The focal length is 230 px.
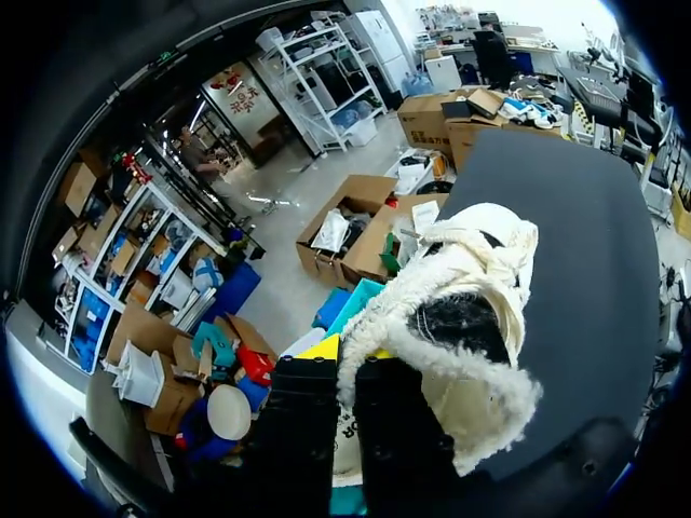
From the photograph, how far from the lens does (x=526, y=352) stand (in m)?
0.28

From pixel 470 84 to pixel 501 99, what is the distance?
9.078 feet

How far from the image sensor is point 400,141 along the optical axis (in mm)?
2413

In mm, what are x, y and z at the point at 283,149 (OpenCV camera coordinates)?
(-915, -1482, 2922)

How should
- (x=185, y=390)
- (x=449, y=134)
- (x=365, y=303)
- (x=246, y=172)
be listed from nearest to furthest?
(x=365, y=303) → (x=185, y=390) → (x=449, y=134) → (x=246, y=172)

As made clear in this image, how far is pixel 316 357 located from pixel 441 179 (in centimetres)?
180.4

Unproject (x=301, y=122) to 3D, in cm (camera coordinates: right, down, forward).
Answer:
(-65.8, -187.8, 284.0)

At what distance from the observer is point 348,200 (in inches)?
62.07

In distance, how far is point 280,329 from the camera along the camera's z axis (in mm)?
1563

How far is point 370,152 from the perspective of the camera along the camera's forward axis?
8.325 ft

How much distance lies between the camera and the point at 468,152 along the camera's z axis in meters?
1.37

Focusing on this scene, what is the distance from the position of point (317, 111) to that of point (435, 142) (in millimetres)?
1738

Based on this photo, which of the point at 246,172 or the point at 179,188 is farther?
the point at 246,172

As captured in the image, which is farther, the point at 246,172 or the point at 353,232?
the point at 246,172

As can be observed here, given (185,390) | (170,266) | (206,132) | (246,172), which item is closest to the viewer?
(185,390)

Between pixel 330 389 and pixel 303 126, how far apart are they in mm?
3448

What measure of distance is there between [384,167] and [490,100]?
1.28 metres

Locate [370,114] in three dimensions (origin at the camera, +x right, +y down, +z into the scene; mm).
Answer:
(340, -2044, 2912)

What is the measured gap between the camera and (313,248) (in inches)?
54.75

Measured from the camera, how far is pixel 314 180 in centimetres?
272.9

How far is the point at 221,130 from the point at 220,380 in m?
2.73

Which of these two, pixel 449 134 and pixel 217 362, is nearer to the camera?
pixel 217 362

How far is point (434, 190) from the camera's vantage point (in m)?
1.31
